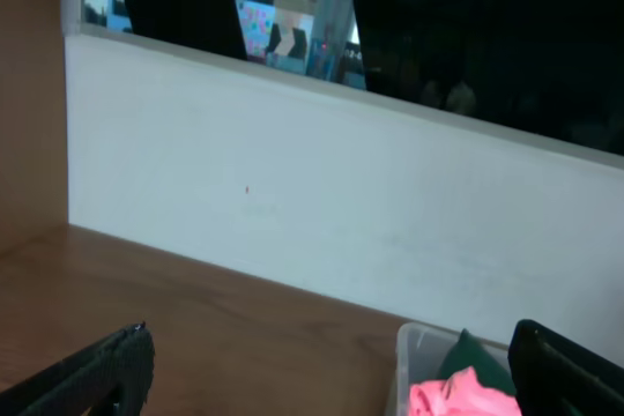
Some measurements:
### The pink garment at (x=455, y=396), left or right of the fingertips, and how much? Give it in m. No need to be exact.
right by 0.13

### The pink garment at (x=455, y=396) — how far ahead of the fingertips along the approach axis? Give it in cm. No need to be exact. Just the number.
17

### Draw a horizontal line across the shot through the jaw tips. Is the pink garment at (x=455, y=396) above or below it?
below

